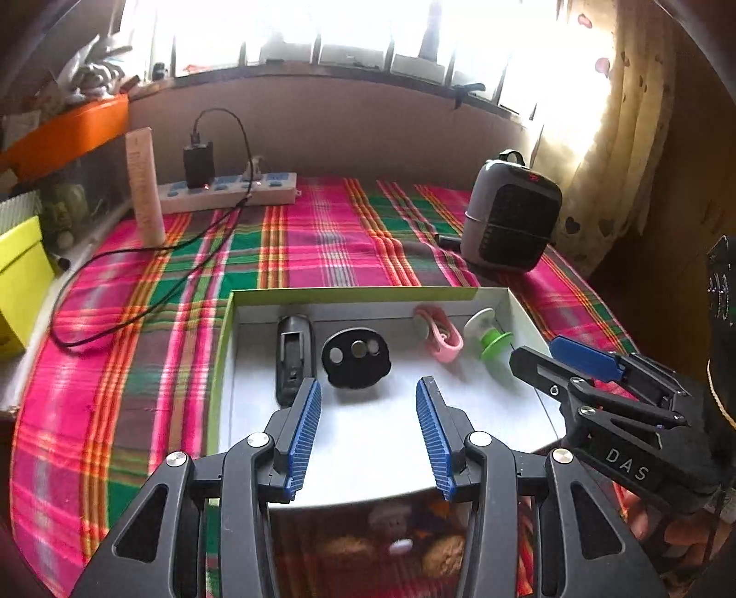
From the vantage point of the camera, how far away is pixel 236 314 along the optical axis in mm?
196

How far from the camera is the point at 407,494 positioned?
4.48 inches

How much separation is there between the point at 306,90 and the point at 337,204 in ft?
0.833

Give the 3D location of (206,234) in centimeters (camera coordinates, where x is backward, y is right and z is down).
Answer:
(-30.0, -19.8, -9.6)

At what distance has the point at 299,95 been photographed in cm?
39.3

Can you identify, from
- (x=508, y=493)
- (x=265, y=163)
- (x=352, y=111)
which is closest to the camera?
(x=508, y=493)

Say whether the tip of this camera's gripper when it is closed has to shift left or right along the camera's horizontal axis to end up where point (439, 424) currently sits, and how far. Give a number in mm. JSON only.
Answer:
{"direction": "right", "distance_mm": 24}

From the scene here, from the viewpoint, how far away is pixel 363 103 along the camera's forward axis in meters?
0.431

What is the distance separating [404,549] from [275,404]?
0.390 ft

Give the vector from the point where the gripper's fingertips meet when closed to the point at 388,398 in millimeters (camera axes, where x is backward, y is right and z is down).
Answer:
(-57, 15, 24)

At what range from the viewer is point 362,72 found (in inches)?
15.40

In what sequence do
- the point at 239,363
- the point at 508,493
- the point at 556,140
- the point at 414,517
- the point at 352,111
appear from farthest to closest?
1. the point at 556,140
2. the point at 352,111
3. the point at 239,363
4. the point at 414,517
5. the point at 508,493

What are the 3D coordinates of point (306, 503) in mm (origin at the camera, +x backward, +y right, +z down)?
(-130, -34, 107)

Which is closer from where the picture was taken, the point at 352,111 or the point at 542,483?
the point at 542,483

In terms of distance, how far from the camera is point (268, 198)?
360mm

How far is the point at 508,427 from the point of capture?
0.181m

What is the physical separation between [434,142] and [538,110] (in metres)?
0.342

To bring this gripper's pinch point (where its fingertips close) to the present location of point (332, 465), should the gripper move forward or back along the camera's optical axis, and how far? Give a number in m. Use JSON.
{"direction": "forward", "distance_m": 0.019}

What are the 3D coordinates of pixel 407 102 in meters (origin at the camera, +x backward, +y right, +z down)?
(-0.445, 0.079, -0.415)

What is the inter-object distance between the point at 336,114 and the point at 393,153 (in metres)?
0.143

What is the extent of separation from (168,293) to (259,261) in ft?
0.323

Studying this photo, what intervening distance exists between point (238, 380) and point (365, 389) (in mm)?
89

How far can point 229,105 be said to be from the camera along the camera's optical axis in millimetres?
364

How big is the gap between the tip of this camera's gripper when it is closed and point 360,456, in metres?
0.059

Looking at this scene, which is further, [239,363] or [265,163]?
[265,163]

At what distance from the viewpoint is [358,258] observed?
299 mm

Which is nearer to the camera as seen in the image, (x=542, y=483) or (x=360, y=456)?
(x=542, y=483)
